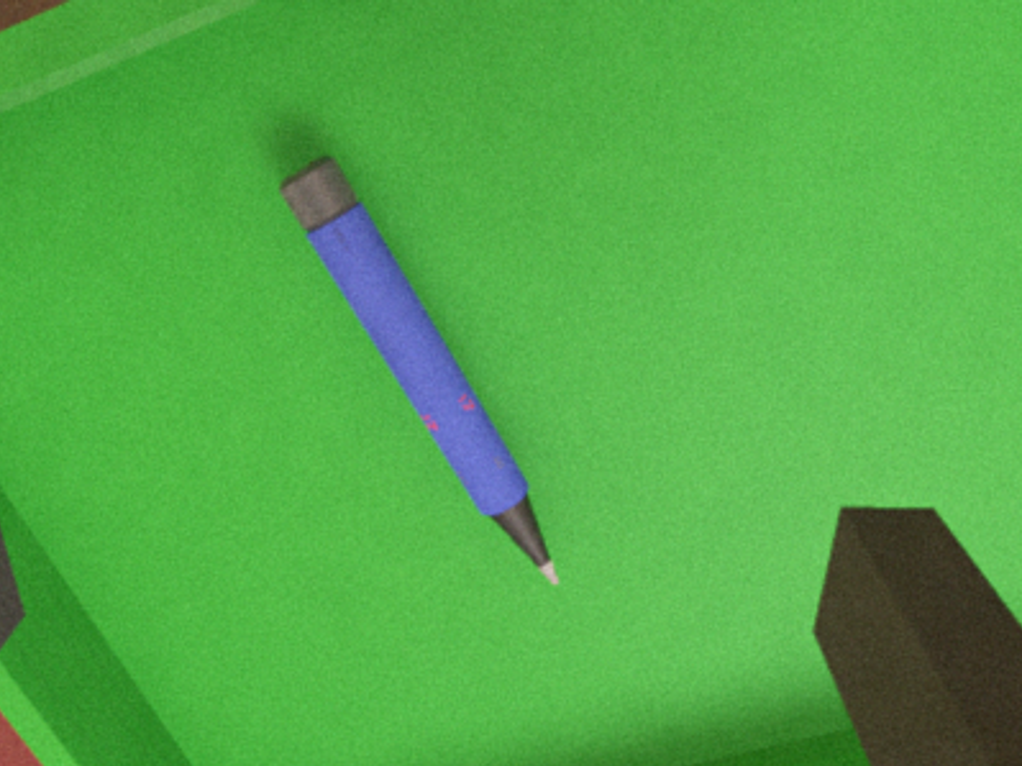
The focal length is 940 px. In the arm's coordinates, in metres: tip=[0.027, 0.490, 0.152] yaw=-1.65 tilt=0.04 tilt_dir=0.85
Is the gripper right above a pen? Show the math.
Pen: pixel (413, 349)
Where the gripper would land: (457, 377)
Offset right in the picture: about -0.008 m
Offset up in the picture: about 0.006 m
Picture right, in the arm's axes = (cos(yaw), sin(yaw)) = (cos(-1.65), sin(-1.65)) = (-0.079, -0.997)
Picture up, in the arm's axes = (-sin(yaw), cos(yaw)) = (0.997, -0.079)
Move = offset right * picture right + offset up * picture up = -0.008 * (-0.079, -0.997) + 0.006 * (0.997, -0.079) = (0.007, 0.008) m
New position = tip + move = (0.027, 0.490) + (0.007, 0.008) = (0.034, 0.498) m
Length of the move = sqrt(0.007^2 + 0.008^2) = 0.011 m
Lined up (within 0.02 m)? 0.011 < 0.02, so yes
